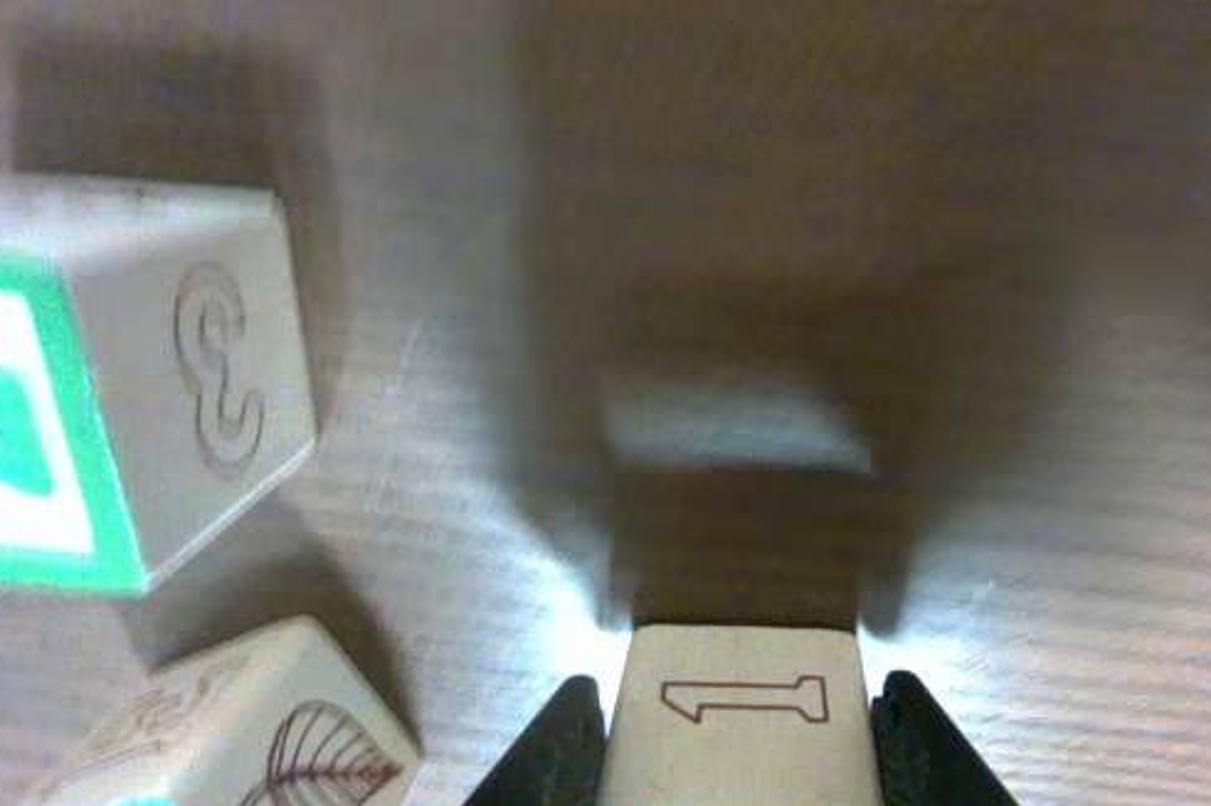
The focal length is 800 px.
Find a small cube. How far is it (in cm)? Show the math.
Pixel: (743, 797)
Edge pixels: (607, 756), (874, 756)
Apparent size = 874 − 607 = 267 px
Real size ≈ 2.7 cm
Distance = focal length × real size / apparent size = 800 × 2.7 / 267 = 8.1 cm
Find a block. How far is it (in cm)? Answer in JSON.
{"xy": [117, 393], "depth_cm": 6.4}
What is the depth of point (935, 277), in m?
0.08
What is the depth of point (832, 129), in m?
0.08
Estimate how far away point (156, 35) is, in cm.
7.7
